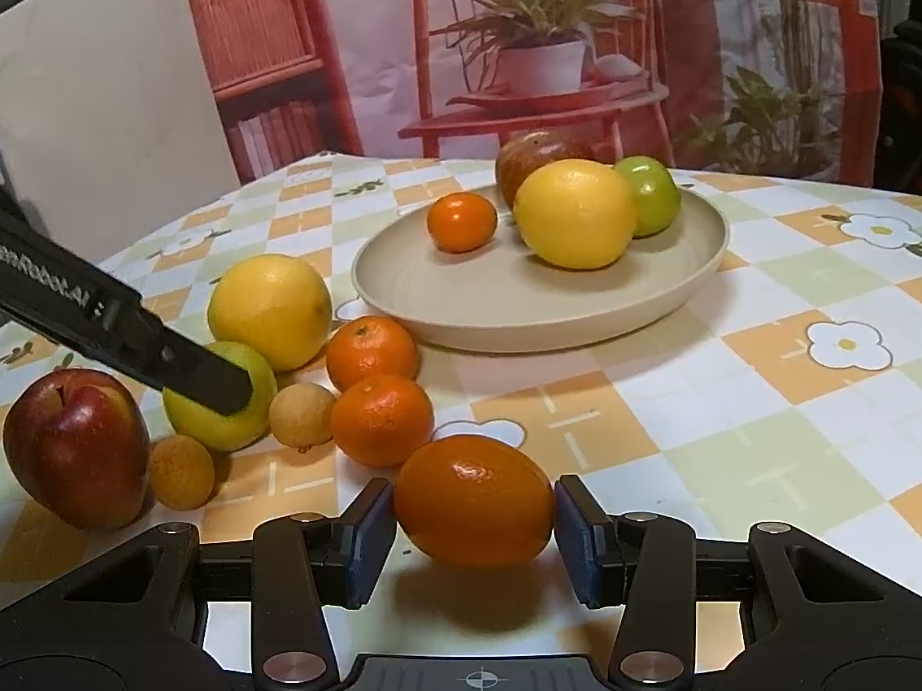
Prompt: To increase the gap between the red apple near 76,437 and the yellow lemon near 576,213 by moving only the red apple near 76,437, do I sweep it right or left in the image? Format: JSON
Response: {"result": "left"}

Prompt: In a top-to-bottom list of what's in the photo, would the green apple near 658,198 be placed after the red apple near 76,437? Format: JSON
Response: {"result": "no"}

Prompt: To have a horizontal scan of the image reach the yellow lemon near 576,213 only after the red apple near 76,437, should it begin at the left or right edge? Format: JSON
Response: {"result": "left"}

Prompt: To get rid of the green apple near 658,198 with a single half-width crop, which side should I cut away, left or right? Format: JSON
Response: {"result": "right"}

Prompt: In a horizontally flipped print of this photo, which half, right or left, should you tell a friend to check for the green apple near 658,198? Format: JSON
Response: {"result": "left"}

